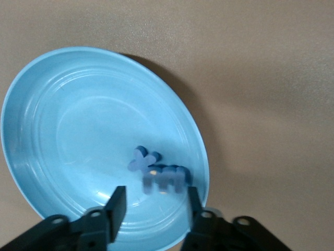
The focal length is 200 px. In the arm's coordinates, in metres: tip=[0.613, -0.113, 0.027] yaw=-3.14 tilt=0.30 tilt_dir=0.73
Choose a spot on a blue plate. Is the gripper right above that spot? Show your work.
Blue plate: pixel (63, 130)
Going straight down, the gripper lands at: (161, 192)
Error right in the image: about -0.103 m
Error up in the image: about 0.048 m
Image right, in the arm's axes = (cos(yaw), sin(yaw)) = (cos(-3.14), sin(-3.14)) = (-1.000, -0.002)
Image up, in the arm's axes = (-sin(yaw), cos(yaw)) = (0.002, -1.000)
Move = error right * image right + error up * image up = -0.103 * (-1.000, -0.002) + 0.048 * (0.002, -1.000) = (0.103, -0.048) m
Target = tip + move = (0.613, -0.113) + (0.103, -0.048) = (0.716, -0.161) m
Length of the move = sqrt(0.103^2 + (-0.048)^2) = 0.114 m
Lined up (within 0.02 m)? 0.114 >= 0.02, so no
